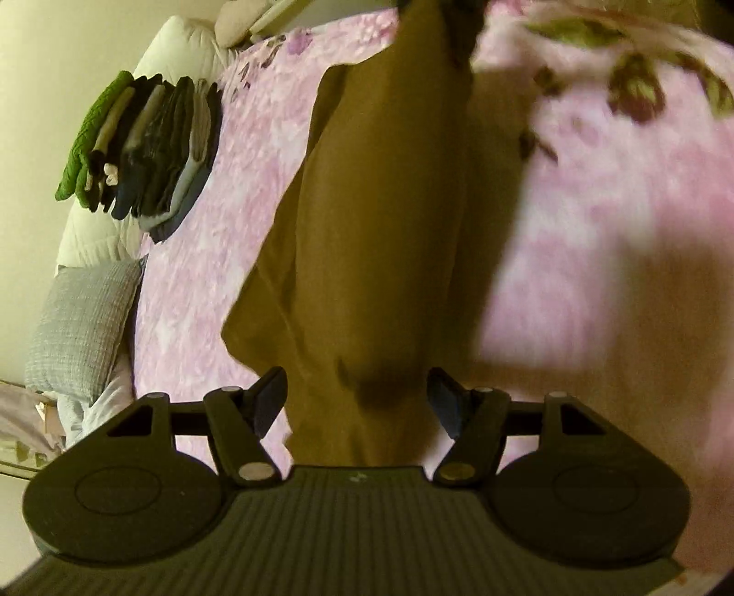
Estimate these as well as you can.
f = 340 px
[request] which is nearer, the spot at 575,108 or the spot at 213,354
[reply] the spot at 575,108
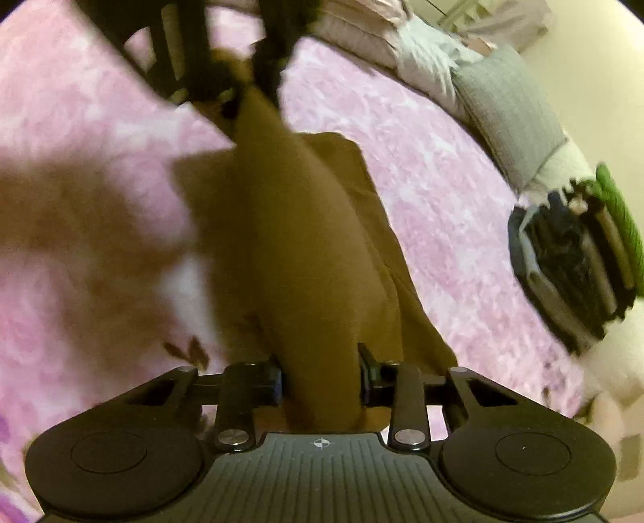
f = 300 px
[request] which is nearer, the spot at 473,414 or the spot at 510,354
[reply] the spot at 473,414
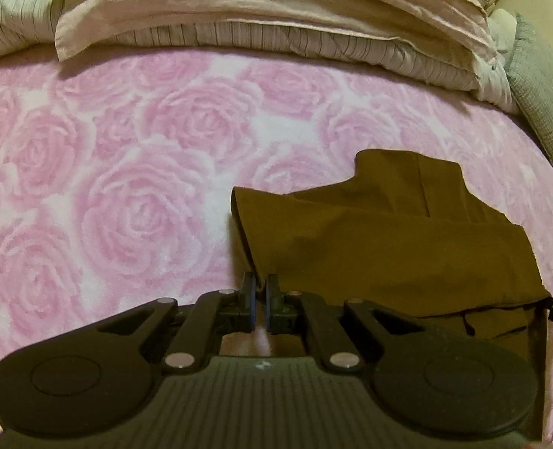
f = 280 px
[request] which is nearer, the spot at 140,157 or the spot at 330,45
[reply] the spot at 140,157
